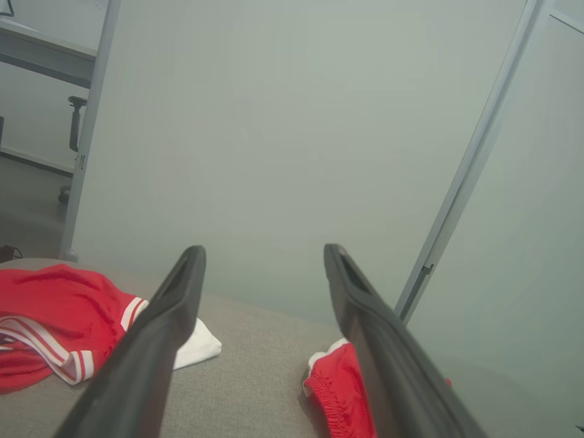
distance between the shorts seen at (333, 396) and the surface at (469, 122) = 80 cm.
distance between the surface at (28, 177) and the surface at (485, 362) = 283 cm.
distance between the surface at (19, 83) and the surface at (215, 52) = 239 cm.
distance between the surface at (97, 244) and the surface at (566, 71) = 134 cm.
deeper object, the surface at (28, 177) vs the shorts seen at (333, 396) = The surface at (28, 177).
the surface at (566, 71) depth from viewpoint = 83 cm.
